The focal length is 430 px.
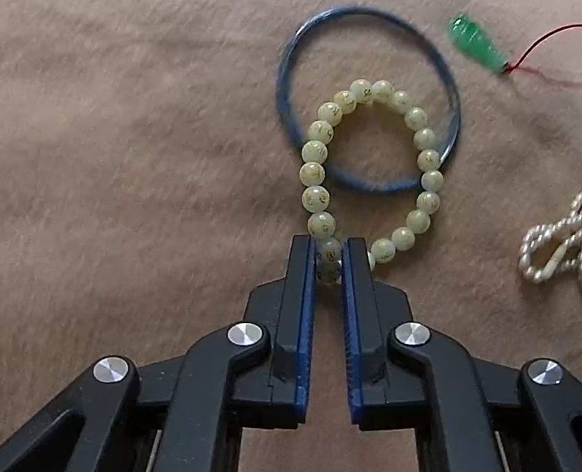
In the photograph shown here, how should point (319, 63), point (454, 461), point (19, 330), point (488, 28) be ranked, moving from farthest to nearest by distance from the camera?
point (488, 28)
point (319, 63)
point (19, 330)
point (454, 461)

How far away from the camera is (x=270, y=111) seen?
5.26 inches

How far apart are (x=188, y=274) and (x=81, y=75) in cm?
7.0

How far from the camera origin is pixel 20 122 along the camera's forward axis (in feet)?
0.371

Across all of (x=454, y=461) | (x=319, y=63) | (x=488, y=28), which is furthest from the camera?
(x=488, y=28)

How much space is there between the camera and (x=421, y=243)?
141 mm

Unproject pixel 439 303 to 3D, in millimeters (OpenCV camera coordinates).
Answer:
(49, 24, 140)

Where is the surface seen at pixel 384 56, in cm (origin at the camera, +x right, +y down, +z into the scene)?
(3.4, -6.5, 14.7)

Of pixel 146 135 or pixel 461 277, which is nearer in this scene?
pixel 146 135

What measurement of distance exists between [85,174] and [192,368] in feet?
0.236

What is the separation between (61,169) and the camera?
0.116 metres

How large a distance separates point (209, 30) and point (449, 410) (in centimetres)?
13.0

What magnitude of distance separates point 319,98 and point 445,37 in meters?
0.066

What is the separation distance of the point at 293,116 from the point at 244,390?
89mm

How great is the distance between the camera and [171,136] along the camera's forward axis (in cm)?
12.5

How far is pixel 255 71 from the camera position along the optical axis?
0.440 ft

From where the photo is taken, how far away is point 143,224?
4.75 inches

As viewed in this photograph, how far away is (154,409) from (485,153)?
0.141 metres

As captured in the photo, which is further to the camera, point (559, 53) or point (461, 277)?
point (559, 53)

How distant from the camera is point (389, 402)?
7.4 centimetres

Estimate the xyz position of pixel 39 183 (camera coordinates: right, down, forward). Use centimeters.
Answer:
(-7.5, -1.2, 11.3)

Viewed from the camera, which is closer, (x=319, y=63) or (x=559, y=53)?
(x=319, y=63)

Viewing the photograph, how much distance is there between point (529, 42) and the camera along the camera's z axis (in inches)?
6.64
